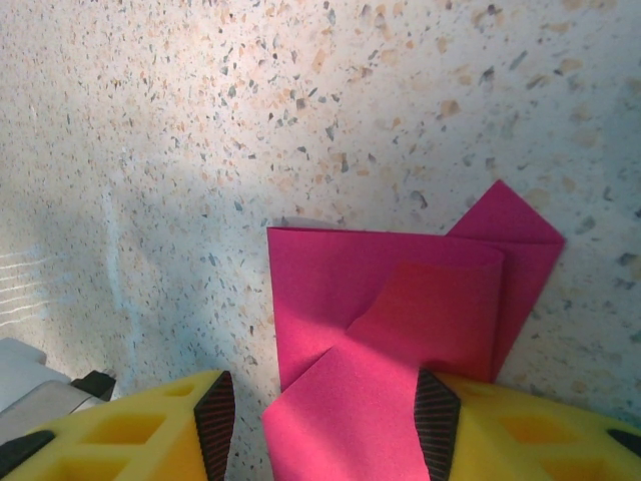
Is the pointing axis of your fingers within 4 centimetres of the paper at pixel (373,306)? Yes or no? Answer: yes
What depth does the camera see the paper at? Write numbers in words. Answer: ten centimetres
